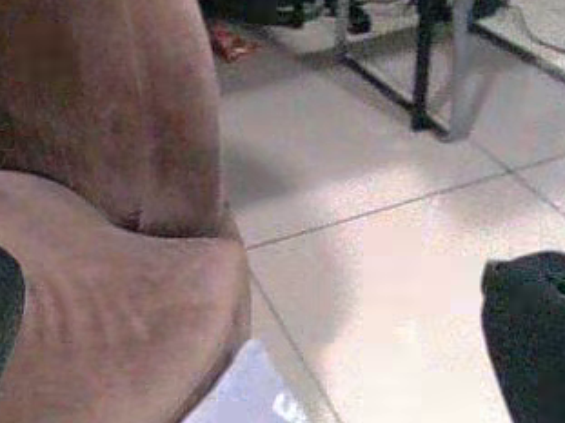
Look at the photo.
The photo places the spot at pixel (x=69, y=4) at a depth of 71.3 cm.
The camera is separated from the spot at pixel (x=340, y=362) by 111.9 cm.
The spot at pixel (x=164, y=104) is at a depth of 67.9 cm.
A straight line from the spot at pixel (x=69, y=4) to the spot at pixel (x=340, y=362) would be 66.1 cm long.
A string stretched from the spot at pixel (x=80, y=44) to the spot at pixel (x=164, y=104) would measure 11.0 cm.
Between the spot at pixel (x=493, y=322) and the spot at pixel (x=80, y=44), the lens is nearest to the spot at pixel (x=493, y=322).
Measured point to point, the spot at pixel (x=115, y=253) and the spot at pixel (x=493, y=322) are 66.8 cm apart.
